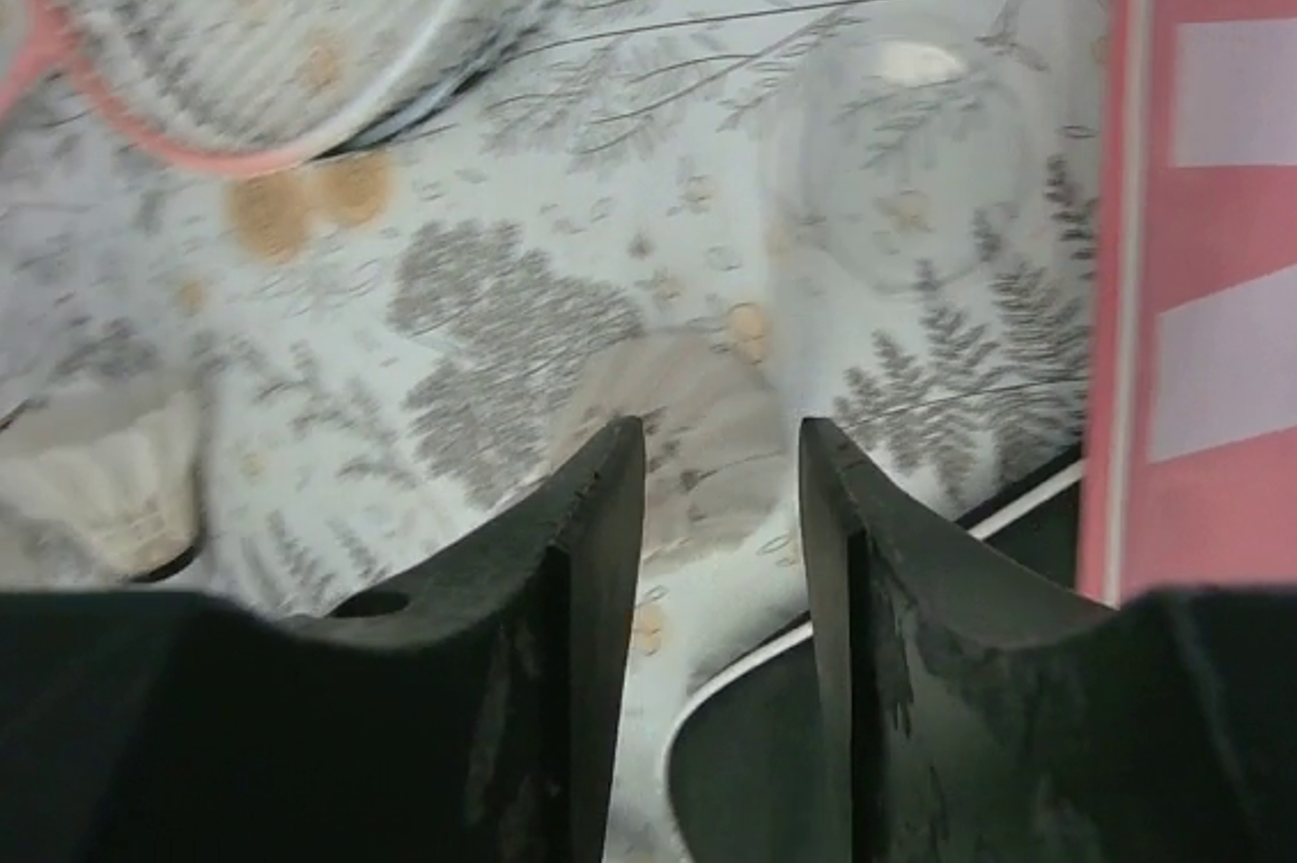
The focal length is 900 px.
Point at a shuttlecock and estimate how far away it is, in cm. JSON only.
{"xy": [97, 464], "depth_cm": 29.0}
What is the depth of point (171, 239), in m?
0.324
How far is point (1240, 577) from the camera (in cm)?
17.6
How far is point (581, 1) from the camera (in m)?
0.244
